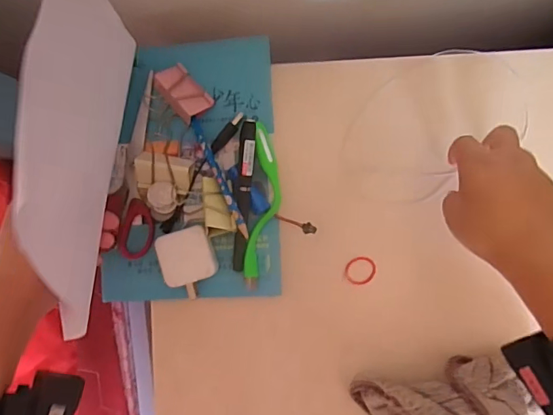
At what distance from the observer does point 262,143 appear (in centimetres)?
43.0

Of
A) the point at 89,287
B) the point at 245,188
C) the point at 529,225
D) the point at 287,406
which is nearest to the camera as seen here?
the point at 529,225

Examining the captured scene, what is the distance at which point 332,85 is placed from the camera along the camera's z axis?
1.510ft

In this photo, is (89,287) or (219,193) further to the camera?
(219,193)

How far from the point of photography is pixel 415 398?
1.342ft

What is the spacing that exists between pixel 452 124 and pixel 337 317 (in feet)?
0.70

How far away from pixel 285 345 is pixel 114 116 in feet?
0.89

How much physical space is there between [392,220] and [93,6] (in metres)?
0.32

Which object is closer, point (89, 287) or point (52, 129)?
point (52, 129)

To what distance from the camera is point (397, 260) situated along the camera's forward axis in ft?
1.53

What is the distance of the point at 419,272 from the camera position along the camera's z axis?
467 millimetres

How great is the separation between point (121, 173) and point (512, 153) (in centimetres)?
34.0

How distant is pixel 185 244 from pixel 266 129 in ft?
0.42

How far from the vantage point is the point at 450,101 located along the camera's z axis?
454 mm

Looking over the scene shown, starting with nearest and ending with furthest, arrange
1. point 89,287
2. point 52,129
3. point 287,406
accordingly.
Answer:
1. point 52,129
2. point 89,287
3. point 287,406

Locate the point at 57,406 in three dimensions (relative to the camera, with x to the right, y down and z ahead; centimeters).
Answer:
(-14.2, 12.9, 30.7)

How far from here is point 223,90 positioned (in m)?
0.44

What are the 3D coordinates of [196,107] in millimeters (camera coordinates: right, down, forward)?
(-72, -90, 430)

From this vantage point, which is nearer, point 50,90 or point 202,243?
point 50,90

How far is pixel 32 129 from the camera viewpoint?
272mm

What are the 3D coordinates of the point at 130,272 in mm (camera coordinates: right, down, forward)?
(-138, 62, 450)

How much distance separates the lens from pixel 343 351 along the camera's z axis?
0.47 m

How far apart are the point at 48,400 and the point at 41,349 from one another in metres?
0.18
